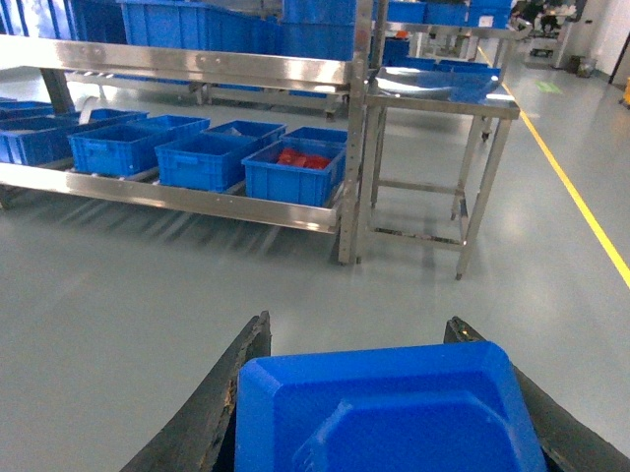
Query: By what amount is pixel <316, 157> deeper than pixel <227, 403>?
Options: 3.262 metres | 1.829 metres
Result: 1.829 metres
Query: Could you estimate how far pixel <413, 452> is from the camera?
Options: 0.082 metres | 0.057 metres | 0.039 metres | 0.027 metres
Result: 0.057 metres
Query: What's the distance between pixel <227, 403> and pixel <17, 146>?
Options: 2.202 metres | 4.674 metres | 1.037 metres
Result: 2.202 metres
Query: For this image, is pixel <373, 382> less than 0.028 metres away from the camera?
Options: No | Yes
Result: No
